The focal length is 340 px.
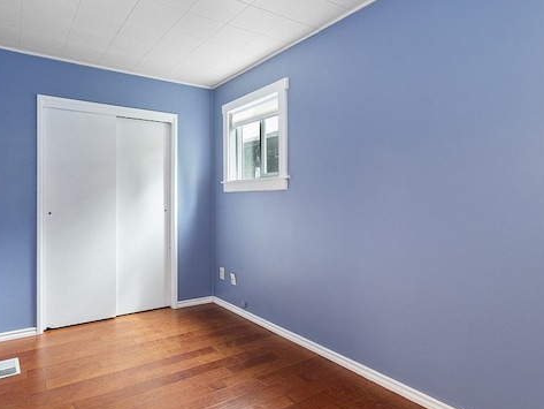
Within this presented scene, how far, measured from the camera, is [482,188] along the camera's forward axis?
188 centimetres

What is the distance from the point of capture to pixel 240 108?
3659 millimetres

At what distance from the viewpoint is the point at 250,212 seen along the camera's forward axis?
11.6ft

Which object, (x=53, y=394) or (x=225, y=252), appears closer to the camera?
(x=53, y=394)

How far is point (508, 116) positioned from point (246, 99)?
91.6 inches

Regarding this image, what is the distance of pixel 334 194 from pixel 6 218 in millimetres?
2865

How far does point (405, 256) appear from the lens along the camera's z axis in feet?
7.26

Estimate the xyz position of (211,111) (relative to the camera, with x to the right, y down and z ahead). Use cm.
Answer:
(-76, -114, 415)

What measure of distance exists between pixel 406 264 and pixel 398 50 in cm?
135

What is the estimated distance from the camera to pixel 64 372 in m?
2.33

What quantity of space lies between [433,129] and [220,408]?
2.06 metres

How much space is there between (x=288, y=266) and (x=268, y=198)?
671 mm

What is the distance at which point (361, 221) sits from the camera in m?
2.46

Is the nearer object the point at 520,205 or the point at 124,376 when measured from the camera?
the point at 520,205

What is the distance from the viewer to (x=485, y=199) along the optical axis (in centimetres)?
187

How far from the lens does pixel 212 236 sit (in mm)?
4132

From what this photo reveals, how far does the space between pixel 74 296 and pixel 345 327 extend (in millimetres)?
2587

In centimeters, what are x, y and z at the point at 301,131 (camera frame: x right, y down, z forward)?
(24, -61, 293)

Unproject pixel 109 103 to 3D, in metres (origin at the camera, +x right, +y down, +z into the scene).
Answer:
(-1.69, -1.05, 3.44)

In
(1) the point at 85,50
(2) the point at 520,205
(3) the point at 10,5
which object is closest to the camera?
(2) the point at 520,205

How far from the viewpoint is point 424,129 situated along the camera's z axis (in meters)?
2.12

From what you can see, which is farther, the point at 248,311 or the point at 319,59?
the point at 248,311

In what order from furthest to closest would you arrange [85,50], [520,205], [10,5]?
[85,50]
[10,5]
[520,205]
